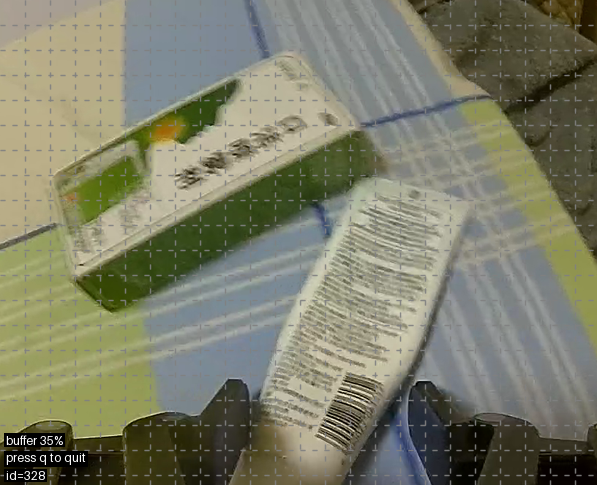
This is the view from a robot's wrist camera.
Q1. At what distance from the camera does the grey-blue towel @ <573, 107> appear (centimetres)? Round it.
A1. 52

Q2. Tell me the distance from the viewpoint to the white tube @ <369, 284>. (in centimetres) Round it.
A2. 18

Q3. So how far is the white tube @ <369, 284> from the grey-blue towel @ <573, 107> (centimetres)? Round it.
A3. 47

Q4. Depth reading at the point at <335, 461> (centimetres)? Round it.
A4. 13

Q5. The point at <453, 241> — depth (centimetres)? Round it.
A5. 19

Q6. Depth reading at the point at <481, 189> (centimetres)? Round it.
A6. 21

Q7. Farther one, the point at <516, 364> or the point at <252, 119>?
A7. point at <252, 119>

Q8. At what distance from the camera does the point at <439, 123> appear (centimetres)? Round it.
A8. 23

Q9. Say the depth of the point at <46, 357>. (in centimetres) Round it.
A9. 20

